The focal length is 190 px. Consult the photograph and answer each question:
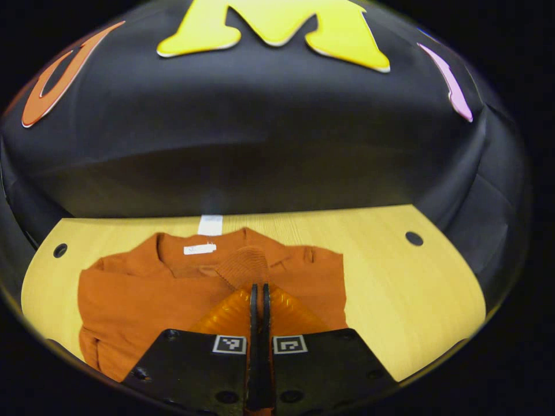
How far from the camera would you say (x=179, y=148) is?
22.5cm

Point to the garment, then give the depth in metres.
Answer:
(143, 295), 0.192 metres

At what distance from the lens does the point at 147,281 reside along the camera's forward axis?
0.217 m

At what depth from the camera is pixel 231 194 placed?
319mm

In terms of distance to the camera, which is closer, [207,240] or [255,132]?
[255,132]

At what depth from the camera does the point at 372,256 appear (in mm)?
308

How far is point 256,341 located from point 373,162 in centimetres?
34.5

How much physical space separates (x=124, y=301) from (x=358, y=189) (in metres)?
0.481

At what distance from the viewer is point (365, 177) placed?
0.327m

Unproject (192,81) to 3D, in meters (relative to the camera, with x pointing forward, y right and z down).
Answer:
(0.162, -0.103, -0.184)

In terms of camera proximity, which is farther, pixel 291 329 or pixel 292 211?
pixel 292 211

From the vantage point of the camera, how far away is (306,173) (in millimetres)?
301

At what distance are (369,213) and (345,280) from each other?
0.222m

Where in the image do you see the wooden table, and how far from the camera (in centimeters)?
(404, 289), 23.8 centimeters

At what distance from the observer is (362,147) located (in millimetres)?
272

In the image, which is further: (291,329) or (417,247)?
(417,247)

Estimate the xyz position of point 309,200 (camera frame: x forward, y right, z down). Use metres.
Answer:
(0.352, 0.061, -0.017)

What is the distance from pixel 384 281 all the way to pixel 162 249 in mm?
400

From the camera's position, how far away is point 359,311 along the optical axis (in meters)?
0.208
